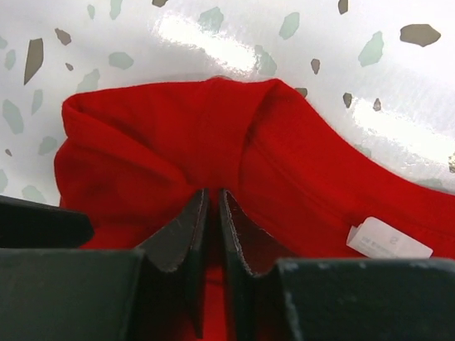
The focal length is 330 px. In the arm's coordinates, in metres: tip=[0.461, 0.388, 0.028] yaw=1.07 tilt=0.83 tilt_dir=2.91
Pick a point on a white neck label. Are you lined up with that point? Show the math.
White neck label: pixel (377, 240)
Spot straight below the gripper: (212, 197)
Gap right in the picture ≈ 0.068 m
Gap up in the picture ≈ -0.012 m
Picture right, in the arm's axes = (cos(yaw), sin(yaw)) = (cos(1.07), sin(1.07)) = (0.480, 0.877)
Picture up, in the arm's axes = (-sin(yaw), cos(yaw)) = (-0.877, 0.480)
Move = gap right * picture right + gap up * picture up = 0.068 * (0.480, 0.877) + (-0.012) * (-0.877, 0.480) = (0.043, 0.054) m
New position = tip + move = (0.461, 0.388) + (0.043, 0.054) = (0.504, 0.442) m
Length of the move = sqrt(0.043^2 + 0.054^2) = 0.069 m
Lined up (within 0.02 m)? 0.069 >= 0.02, so no
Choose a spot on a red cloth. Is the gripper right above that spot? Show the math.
Red cloth: pixel (147, 145)
Spot straight below the gripper: (212, 197)
Gap right in the picture ≈ -0.031 m
Gap up in the picture ≈ 0.024 m
Picture right, in the arm's axes = (cos(yaw), sin(yaw)) = (cos(1.07), sin(1.07)) = (0.480, 0.877)
Picture up, in the arm's axes = (-sin(yaw), cos(yaw)) = (-0.877, 0.480)
Move = gap right * picture right + gap up * picture up = -0.031 * (0.480, 0.877) + 0.024 * (-0.877, 0.480) = (-0.036, -0.016) m
New position = tip + move = (0.461, 0.388) + (-0.036, -0.016) = (0.425, 0.372) m
Length of the move = sqrt((-0.036)^2 + (-0.016)^2) = 0.039 m
Lined up (within 0.02 m)? 0.039 >= 0.02, so no
